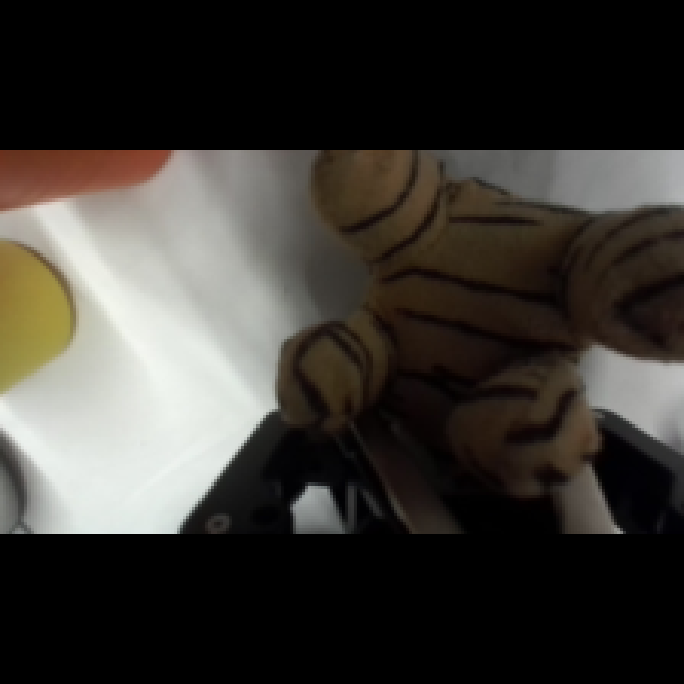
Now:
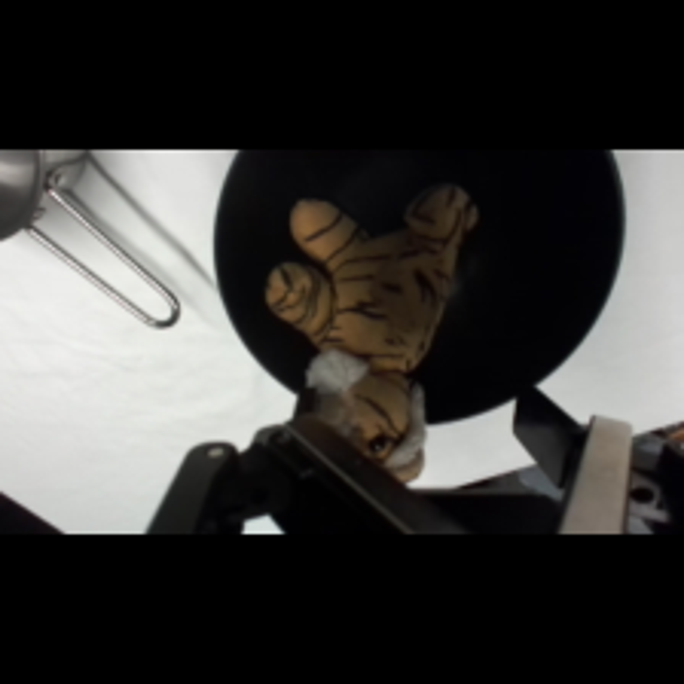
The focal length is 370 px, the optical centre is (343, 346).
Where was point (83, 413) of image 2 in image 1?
out of view
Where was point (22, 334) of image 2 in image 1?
out of view
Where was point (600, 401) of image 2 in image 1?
out of view
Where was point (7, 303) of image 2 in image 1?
out of view
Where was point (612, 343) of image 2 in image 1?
out of view
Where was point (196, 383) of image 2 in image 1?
out of view
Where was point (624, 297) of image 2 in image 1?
out of view
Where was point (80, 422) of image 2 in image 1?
out of view
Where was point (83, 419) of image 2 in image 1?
out of view
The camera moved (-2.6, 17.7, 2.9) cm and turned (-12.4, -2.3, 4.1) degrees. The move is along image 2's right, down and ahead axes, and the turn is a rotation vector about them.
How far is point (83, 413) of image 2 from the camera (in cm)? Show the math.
Match in image 1: out of view, so can't triangulate
Depth ~ 32.6 cm
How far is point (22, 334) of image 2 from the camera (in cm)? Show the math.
Match in image 1: out of view, so can't triangulate
Depth ~ 28.4 cm
